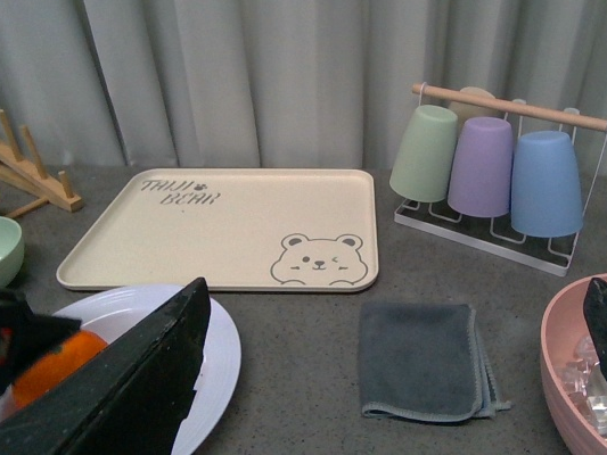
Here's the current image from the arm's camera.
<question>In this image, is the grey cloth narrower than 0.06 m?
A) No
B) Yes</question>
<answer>A</answer>
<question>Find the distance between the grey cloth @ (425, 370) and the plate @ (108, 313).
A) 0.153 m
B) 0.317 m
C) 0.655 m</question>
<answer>B</answer>
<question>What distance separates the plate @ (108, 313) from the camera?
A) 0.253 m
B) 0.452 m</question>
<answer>B</answer>
